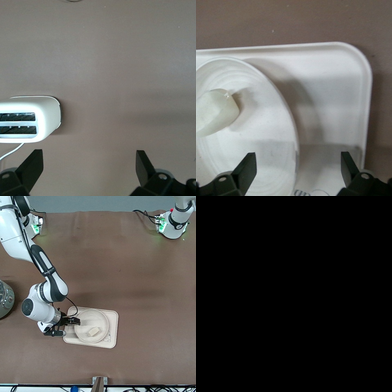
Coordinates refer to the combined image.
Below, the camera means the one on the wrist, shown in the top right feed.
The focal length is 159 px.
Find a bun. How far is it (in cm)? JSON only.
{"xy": [209, 112], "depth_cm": 16.8}
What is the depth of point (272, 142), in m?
0.19
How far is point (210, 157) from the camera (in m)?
0.24
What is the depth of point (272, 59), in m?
0.18
